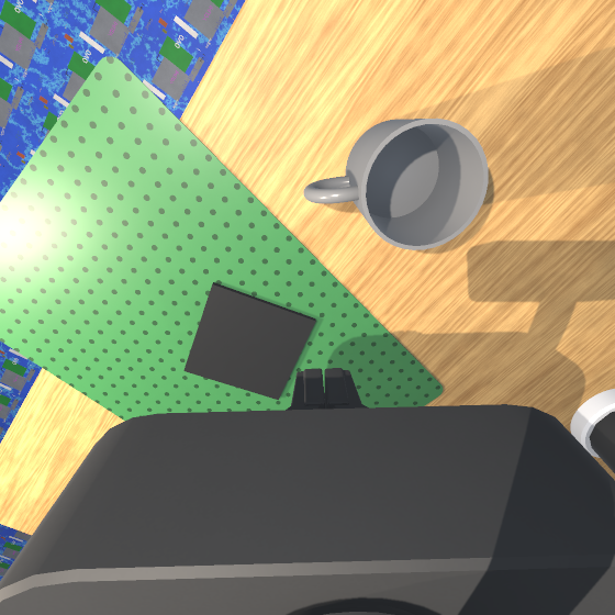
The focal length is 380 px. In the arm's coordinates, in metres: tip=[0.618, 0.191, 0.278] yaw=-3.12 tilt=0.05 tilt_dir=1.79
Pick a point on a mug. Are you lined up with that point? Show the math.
Mug: at (412, 181)
Spot straight below the gripper: (309, 245)
Offset right in the image ~ 0.088 m
Offset up in the image ~ 0.055 m
Image right, in the arm's axes = (cos(yaw), sin(yaw)) = (cos(-3.12), sin(-3.12)) = (-1.000, -0.022)
Image up, in the arm's axes = (-sin(yaw), cos(yaw)) = (0.022, -1.000)
Move = offset right * image right + offset up * image up = 0.088 * (-1.000, -0.022) + 0.055 * (0.022, -1.000) = (-0.087, -0.057) m
Target = tip + move = (0.618, 0.191) + (-0.087, -0.057) = (0.531, 0.134) m
Distance to move = sqrt((-0.087)**2 + (-0.057)**2) = 0.104 m
Lined up (within 0.02 m)? 0.104 >= 0.02, so no
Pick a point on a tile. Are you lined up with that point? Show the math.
Tile: at (247, 342)
Spot straight below the gripper: (309, 245)
Offset right in the image ~ -0.064 m
Offset up in the image ~ -0.096 m
Image right, in the arm's axes = (cos(yaw), sin(yaw)) = (cos(-3.12), sin(-3.12)) = (-1.000, -0.022)
Image up, in the arm's axes = (-sin(yaw), cos(yaw)) = (0.022, -1.000)
Move = offset right * image right + offset up * image up = -0.064 * (-1.000, -0.022) + (-0.096) * (0.022, -1.000) = (0.062, 0.097) m
Target = tip + move = (0.618, 0.191) + (0.062, 0.097) = (0.680, 0.288) m
Distance to move = sqrt(0.062**2 + 0.097**2) = 0.115 m
Lined up (within 0.02 m)? 0.115 >= 0.02, so no
